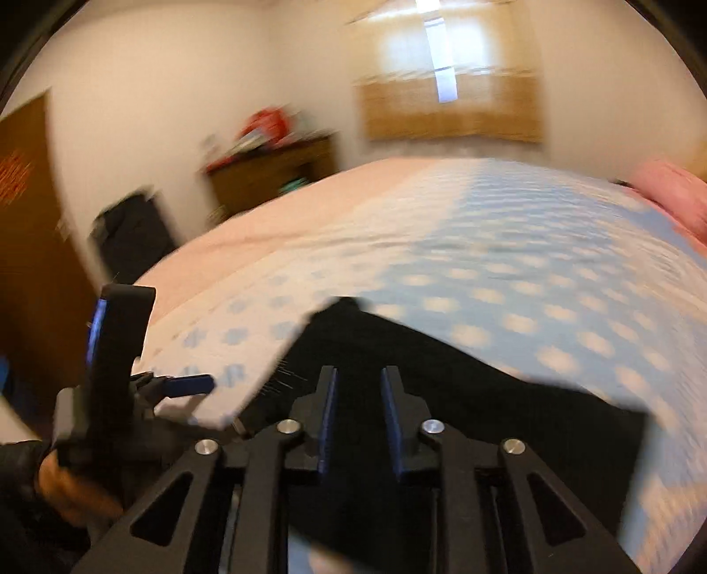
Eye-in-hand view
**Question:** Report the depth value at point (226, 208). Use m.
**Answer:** 1.89 m.

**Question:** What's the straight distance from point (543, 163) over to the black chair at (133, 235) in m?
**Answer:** 3.00 m.

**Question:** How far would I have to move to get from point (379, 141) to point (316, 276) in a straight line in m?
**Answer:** 2.25 m.

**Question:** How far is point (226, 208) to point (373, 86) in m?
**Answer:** 1.60 m.

